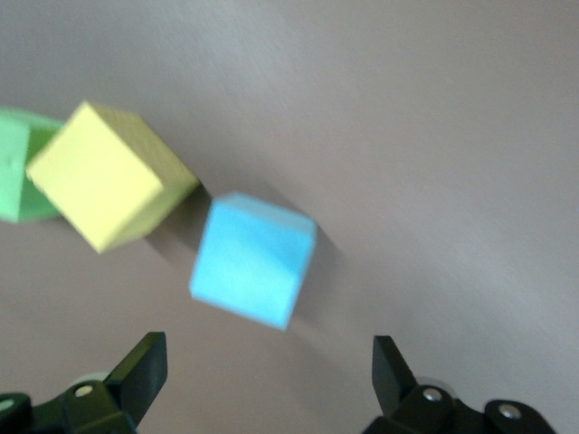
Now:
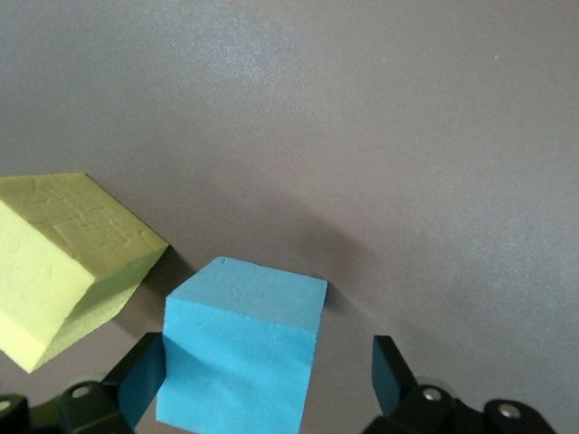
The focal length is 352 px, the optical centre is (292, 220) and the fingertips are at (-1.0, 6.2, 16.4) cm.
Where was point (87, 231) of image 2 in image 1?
[152, 155]
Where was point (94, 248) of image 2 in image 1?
[158, 167]
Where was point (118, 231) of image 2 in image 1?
[168, 162]
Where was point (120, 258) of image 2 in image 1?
[173, 178]
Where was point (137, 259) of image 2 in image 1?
[182, 183]
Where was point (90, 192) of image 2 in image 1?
[147, 131]
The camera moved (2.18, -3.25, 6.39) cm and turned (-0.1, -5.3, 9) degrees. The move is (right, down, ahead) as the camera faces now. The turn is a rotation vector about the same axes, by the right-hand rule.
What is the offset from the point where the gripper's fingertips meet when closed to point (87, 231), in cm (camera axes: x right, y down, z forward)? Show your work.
Same point in image 1: (152, 155)
Lens distortion: small
Without the rotation = (152, 155) rotated by (0.1, 5.3, -9) degrees = (180, 176)
Shift in x = 180 - 87 = 93 px
Pixels from centre = 180 - 292 = -112 px
Depth = (focal length * move right - pixels from centre * move ahead) / shift = (352 * 2.18 - (-112) * 6.39) / 93 = (767.36 - (-715.68)) / 93 = 1483.04 / 93 = 15.9 cm
Right of the camera = (x - centre x) * depth / focal length = (87 - 292) * 15.9 / 352 = -9.3 cm
Down from the camera = (y - centre y) * depth / focal length = (231 - 220) * 15.9 / 352 = 0.5 cm
From the fingertips = (right, down, depth) - fingertips = (-9.3, 0.5, 15.9) - (-1.0, 6.2, 16.4) = (-8.3, -5.7, -0.5) cm
Would the fingertips close on that exact spot? no
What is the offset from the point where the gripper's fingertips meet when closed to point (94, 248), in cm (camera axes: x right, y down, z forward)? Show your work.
Same point in image 1: (158, 167)
Lens distortion: small
Without the rotation = (158, 167) rotated by (0.1, 5.3, -9) degrees = (188, 186)
Shift in x = 188 - 94 = 94 px
Pixels from centre = 188 - 292 = -104 px
Depth = (focal length * move right - pixels from centre * move ahead) / shift = (352 * 2.18 - (-104) * 6.39) / 94 = (767.36 - (-664.56)) / 94 = 1431.92 / 94 = 15.2 cm
Right of the camera = (x - centre x) * depth / focal length = (94 - 292) * 15.2 / 352 = -8.5 cm
Down from the camera = (y - centre y) * depth / focal length = (248 - 220) * 15.2 / 352 = 1.2 cm
From the fingertips = (right, down, depth) - fingertips = (-8.5, 1.2, 15.2) - (-1.0, 6.2, 16.4) = (-7.5, -5.0, -1.2) cm
Would the fingertips close on that exact spot? no
